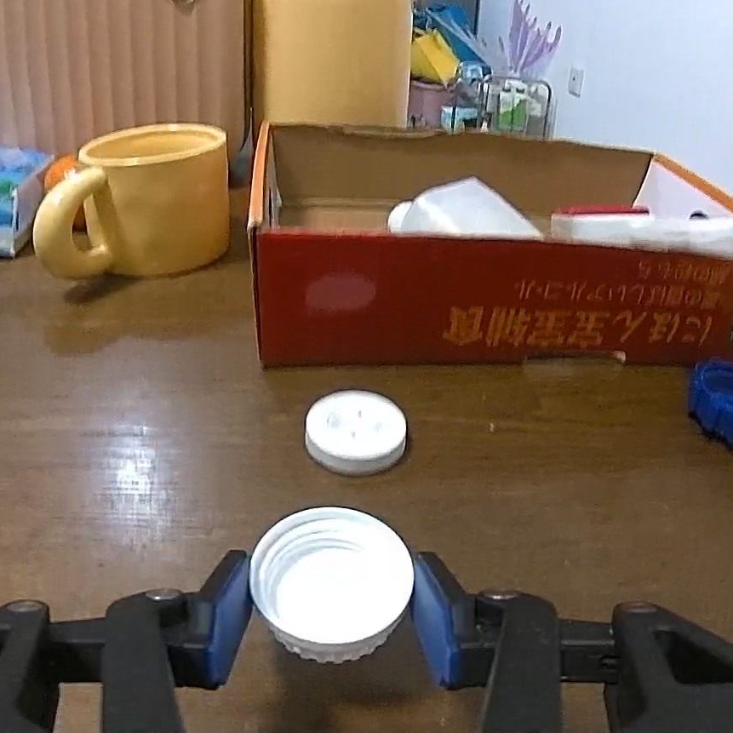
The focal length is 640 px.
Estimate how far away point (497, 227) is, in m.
0.311
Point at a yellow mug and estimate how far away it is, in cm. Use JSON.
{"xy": [145, 201], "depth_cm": 34.6}
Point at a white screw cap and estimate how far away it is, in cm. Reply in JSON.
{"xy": [332, 584], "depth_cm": 14.8}
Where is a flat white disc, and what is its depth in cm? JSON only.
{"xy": [357, 431], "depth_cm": 25.2}
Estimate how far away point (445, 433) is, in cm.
26.8
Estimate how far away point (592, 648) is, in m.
0.094
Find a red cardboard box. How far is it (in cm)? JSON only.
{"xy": [506, 320], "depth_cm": 29.1}
